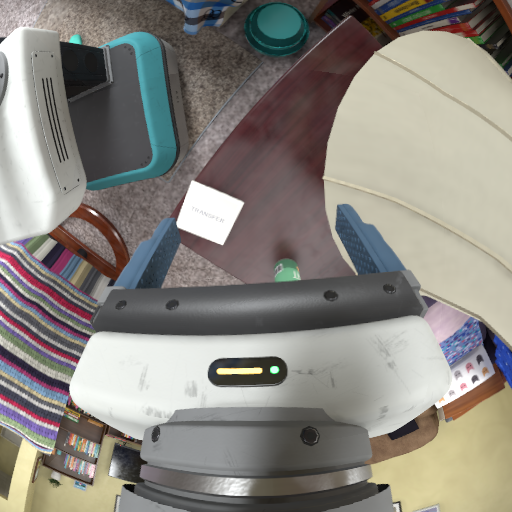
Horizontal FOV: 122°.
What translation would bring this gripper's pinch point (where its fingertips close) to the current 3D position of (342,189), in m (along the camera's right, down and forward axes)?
(0.076, -0.035, 0.034)

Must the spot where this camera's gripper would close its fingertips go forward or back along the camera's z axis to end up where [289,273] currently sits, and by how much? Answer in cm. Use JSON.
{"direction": "forward", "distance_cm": 26.2}

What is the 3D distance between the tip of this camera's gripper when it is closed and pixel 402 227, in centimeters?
11.5

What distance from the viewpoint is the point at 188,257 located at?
1.180m

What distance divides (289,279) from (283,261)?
0.053m

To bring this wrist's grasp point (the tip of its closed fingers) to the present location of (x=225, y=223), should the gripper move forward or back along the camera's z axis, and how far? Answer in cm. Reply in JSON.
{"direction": "forward", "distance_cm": 25.1}

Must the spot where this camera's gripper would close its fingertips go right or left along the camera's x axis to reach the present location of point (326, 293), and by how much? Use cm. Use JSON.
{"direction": "right", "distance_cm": 2.2}

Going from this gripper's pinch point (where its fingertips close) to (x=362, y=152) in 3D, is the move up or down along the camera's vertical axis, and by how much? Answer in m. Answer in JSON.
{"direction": "up", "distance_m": 0.059}

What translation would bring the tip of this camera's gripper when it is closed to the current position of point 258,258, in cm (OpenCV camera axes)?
(0.5, 2.8, 30.2)

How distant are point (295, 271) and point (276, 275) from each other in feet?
0.117

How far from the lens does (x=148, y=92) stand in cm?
51.7

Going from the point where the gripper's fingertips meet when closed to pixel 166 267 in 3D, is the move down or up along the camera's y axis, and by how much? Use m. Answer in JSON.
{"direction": "down", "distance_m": 0.030}

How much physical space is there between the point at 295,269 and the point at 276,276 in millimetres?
38

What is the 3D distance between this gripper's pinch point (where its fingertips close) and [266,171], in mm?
231

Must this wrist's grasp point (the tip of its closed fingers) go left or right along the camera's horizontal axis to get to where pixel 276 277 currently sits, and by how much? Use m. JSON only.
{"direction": "right", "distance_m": 0.037}

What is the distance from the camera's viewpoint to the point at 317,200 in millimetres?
393

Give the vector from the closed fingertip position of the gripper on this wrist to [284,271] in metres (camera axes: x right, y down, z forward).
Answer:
(0.051, 0.051, 0.269)

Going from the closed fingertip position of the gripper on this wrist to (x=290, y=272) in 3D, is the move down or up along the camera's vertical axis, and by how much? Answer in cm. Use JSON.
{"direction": "down", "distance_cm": 5.3}

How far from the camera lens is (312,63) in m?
0.261

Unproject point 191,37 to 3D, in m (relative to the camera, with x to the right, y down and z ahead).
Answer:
(-0.234, -0.793, 0.594)
